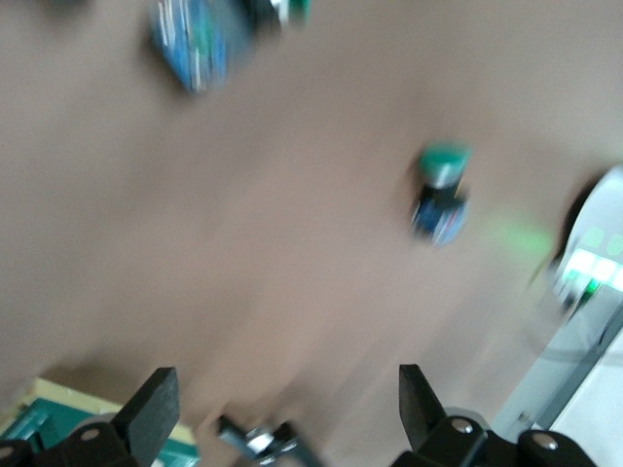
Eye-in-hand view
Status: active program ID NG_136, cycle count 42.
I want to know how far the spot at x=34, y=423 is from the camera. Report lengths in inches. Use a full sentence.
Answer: The z-distance from the camera to the spot at x=34, y=423 is 8.0 inches.
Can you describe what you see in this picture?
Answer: It's a blurry view of a brownish surface with two dark gripper fingers at the bottom, a small green-topped object with a blue lower part, a blue item at the top edge, a teal and yellowish object at the lower left, and a white device with glowing green lights on the right.
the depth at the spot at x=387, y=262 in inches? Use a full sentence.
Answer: The photo places the spot at x=387, y=262 at a depth of 13.5 inches.
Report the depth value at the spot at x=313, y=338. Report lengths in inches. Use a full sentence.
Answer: The distance between the lens and the spot at x=313, y=338 is 12.9 inches.
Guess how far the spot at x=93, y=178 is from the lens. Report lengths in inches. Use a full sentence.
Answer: Along the camera's viewing axis, the spot at x=93, y=178 is 7.6 inches out.
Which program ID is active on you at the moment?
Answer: The active program ID is NG_136.
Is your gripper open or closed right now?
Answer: My gripper is open, with a wide gap between its two dark fingers.
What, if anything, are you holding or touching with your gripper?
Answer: I don't appear to be holding or touching anything with my gripper.
